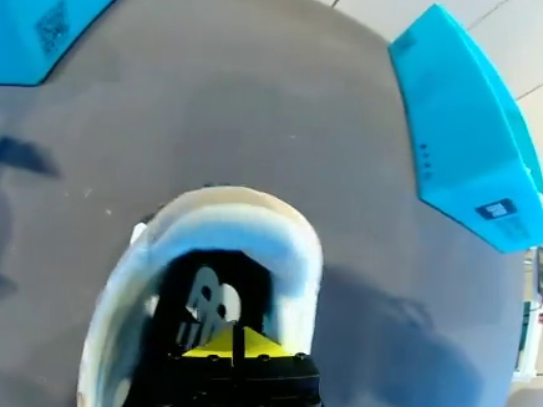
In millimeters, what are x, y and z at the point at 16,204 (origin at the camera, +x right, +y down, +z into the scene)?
(-180, -6, 121)

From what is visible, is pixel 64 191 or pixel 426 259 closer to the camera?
pixel 64 191

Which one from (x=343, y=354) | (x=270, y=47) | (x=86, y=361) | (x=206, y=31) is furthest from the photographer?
(x=270, y=47)

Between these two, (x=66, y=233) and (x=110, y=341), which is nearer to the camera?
(x=110, y=341)

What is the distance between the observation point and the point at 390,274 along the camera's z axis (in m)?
0.229

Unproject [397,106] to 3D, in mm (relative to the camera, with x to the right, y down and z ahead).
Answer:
(178, -138, 319)

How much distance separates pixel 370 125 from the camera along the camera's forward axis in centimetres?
27.6

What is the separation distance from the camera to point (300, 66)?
0.856 ft

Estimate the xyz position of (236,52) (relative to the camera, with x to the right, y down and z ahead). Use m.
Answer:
(-0.031, -0.153, 0.232)

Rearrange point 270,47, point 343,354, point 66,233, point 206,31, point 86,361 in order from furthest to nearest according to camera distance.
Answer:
1. point 270,47
2. point 206,31
3. point 343,354
4. point 66,233
5. point 86,361

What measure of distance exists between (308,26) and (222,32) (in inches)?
5.30

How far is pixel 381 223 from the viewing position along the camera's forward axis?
9.44 inches

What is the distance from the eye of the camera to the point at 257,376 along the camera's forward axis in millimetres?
67

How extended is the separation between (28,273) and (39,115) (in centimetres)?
12.8

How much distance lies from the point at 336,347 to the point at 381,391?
0.285ft

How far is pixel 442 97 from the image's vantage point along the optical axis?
0.844 feet

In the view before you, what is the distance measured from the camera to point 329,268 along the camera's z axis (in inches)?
7.99

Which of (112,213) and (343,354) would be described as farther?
(343,354)

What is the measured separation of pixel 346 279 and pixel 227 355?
0.501 ft

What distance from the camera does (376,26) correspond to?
0.396m

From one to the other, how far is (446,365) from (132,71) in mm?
484

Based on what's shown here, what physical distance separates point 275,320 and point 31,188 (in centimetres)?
18.6

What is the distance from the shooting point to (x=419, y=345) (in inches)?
8.88
